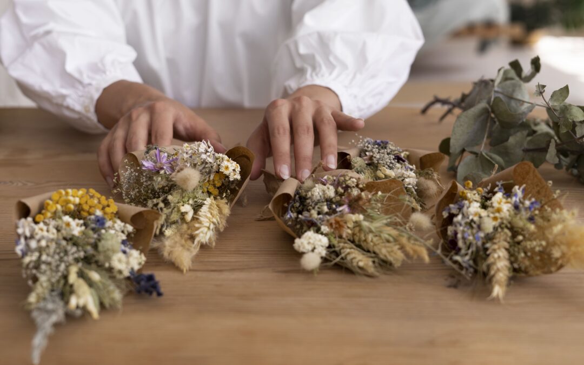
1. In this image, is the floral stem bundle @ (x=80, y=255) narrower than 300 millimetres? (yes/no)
Yes.
